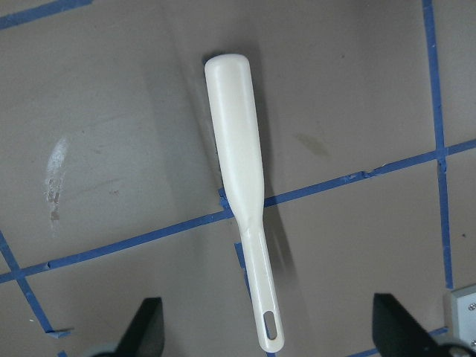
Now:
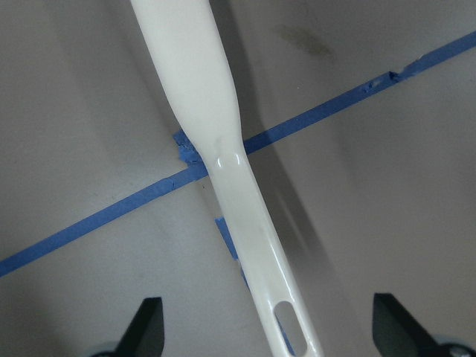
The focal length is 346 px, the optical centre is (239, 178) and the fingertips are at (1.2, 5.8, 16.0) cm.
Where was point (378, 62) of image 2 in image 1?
[357, 164]
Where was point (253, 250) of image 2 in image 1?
[259, 281]
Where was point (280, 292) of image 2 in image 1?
[268, 306]
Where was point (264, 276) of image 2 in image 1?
[261, 295]
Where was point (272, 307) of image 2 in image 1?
[263, 313]
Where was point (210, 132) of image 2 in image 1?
[246, 212]
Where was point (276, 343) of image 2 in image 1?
[261, 332]
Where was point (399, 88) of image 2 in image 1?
[365, 182]
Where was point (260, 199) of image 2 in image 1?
[267, 255]
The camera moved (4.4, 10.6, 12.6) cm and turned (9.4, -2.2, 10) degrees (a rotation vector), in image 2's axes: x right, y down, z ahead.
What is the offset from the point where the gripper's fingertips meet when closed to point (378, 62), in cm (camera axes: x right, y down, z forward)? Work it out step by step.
Match in image 1: (357, 164)
Lens distortion: small
Without the rotation = (357, 164) rotated by (-9.4, 2.2, -10) degrees = (373, 199)
Shift in y = 199 - 62 = 137 px
Pixels from centre = 199 - 178 = 21 px
Depth = (focal length * move down - pixels from centre * move ahead) / shift = (346 * 10.6 - 21 * 12.6) / 137 = (3667.6 - 264.6) / 137 = 3403 / 137 = 24.8 cm
Right of the camera = (x - centre x) * depth / focal length = (378 - 239) * 24.8 / 346 = 10.0 cm
Down from the camera = (y - centre y) * depth / focal length = (62 - 178) * 24.8 / 346 = -8.3 cm
From the fingertips = (right, down, depth) - fingertips = (10.0, -8.3, 24.8) - (1.2, 5.8, 16.0) = (8.8, -14.1, 8.8) cm
Would closing now pinch that exact spot? no
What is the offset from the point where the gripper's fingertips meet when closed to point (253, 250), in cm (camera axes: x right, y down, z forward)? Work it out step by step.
Match in image 1: (259, 281)
Lens distortion: small
Without the rotation = (259, 281) rotated by (-9.4, 2.2, -10) degrees = (298, 340)
Shift in y = 340 - 250 = 90 px
Pixels from centre = 340 - 178 = 162 px
Depth = (focal length * move down - pixels from centre * move ahead) / shift = (346 * 10.6 - 162 * 12.6) / 90 = (3667.6 - 2041.2) / 90 = 1626.4 / 90 = 18.1 cm
Right of the camera = (x - centre x) * depth / focal length = (253 - 239) * 18.1 / 346 = 0.7 cm
Down from the camera = (y - centre y) * depth / focal length = (250 - 178) * 18.1 / 346 = 3.8 cm
From the fingertips = (right, down, depth) - fingertips = (0.7, 3.8, 18.1) - (1.2, 5.8, 16.0) = (-0.5, -2.0, 2.1) cm
Would closing now pinch that exact spot? no
